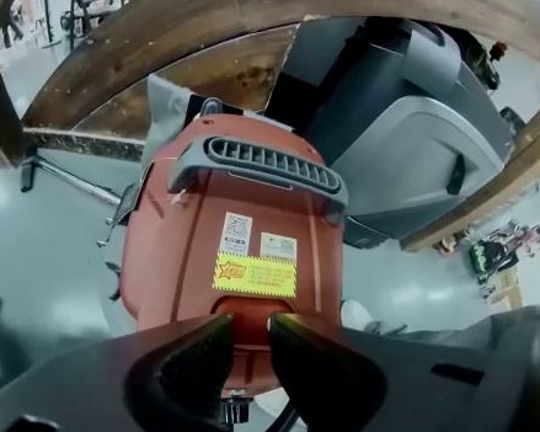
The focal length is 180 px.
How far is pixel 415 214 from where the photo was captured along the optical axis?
582 millimetres

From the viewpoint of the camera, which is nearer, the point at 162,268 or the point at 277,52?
the point at 162,268

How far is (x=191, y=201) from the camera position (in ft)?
0.43

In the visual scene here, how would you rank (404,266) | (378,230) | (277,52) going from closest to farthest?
1. (277,52)
2. (378,230)
3. (404,266)

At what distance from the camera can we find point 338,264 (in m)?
0.17

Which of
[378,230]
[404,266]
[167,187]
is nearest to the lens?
[167,187]

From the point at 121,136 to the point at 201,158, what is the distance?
2.232 ft

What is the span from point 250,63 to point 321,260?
0.48 meters

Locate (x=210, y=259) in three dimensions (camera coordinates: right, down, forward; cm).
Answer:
(-4.1, 3.0, 12.2)

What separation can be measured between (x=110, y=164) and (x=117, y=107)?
0.844 feet

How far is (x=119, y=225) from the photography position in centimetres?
16.3

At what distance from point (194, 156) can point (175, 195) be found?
3.4cm

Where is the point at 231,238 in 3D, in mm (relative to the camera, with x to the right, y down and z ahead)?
(-28, 16, 135)

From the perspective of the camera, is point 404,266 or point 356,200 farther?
point 404,266

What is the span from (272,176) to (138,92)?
587 millimetres

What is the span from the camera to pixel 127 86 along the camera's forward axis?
39.0 cm

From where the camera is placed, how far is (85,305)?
35.4 cm

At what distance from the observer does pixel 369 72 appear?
0.37 meters

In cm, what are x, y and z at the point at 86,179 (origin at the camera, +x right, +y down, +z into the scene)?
(-69.5, -15.0, 51.5)

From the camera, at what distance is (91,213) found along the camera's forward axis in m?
0.47

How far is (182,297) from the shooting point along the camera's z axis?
11.5 centimetres

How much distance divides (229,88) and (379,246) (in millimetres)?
917
